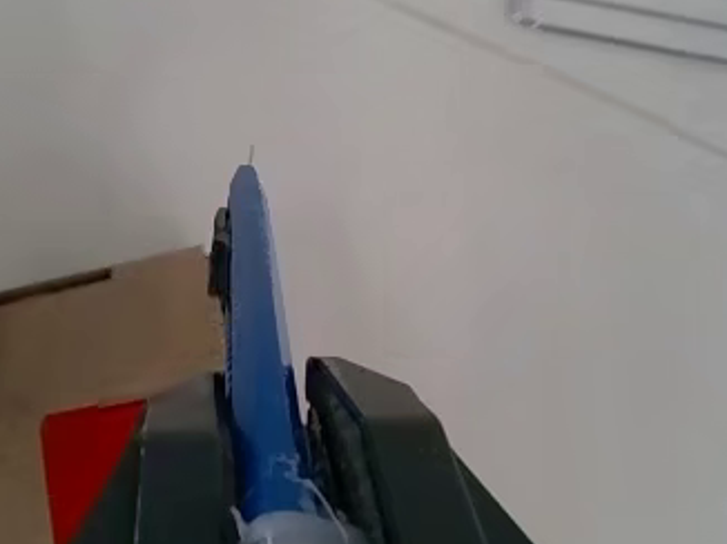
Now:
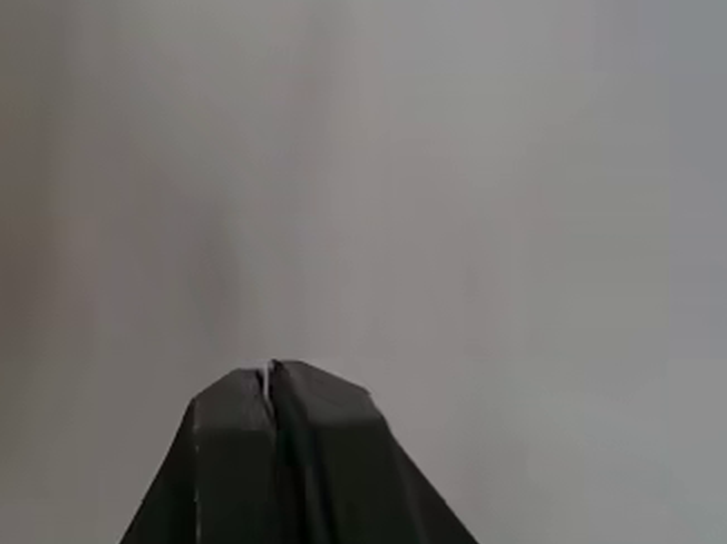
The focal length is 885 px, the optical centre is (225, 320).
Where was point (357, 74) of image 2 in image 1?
[573, 434]
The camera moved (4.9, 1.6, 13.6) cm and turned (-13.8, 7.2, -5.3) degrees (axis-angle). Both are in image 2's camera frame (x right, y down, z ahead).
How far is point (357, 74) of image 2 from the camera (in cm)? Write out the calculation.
In image 1: (573, 434)
Lens distortion: small
Corrected for the turn = (573, 434) rotated by (13.8, -7.2, 5.3) degrees = (447, 245)
Shift in y = 245 - 74 = 171 px
Pixels from centre = 245 - 320 = -75 px
Depth = (focal length · move down - pixels from centre · move ahead) / shift = (885 · 1.6 - (-75) · 13.6) / 171 = (1416 - (-1020)) / 171 = 2436 / 171 = 14.2 cm
